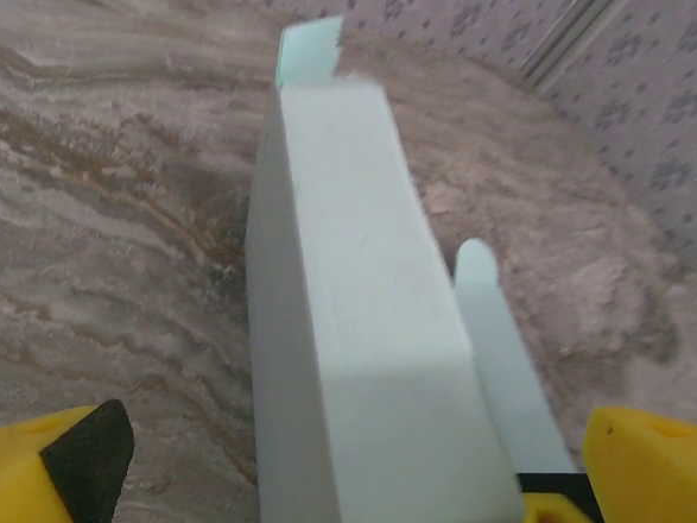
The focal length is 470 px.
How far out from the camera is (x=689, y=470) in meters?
0.065

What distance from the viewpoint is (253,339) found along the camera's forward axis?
0.205 m

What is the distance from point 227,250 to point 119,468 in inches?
6.26

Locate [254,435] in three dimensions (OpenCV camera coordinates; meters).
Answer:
(-0.039, 0.072, 0.193)

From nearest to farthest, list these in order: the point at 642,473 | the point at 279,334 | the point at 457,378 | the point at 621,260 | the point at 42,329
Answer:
the point at 642,473 < the point at 457,378 < the point at 279,334 < the point at 42,329 < the point at 621,260

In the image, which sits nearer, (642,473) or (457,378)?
(642,473)

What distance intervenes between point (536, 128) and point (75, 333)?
54.4 cm

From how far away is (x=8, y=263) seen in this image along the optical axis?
0.186 m

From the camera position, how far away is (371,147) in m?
0.150

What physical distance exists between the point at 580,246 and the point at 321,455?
0.404 m

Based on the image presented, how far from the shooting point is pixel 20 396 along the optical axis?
0.532ft

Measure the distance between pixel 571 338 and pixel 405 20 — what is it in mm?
396

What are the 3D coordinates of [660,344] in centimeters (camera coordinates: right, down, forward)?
(27.0, 7.1, 40.1)

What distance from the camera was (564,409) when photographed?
0.294 m

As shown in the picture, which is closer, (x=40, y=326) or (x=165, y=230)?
(x=40, y=326)

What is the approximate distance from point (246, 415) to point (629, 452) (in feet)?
0.500

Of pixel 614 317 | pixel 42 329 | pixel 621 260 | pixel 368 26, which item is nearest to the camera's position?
pixel 42 329

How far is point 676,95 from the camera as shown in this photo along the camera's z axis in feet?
1.951

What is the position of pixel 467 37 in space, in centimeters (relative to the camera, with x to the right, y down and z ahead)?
(15.5, -29.2, 60.3)

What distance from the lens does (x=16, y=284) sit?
182 millimetres

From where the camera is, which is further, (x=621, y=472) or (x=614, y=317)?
(x=614, y=317)

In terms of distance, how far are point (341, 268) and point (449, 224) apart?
24.5 cm

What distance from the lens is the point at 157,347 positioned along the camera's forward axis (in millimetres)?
195
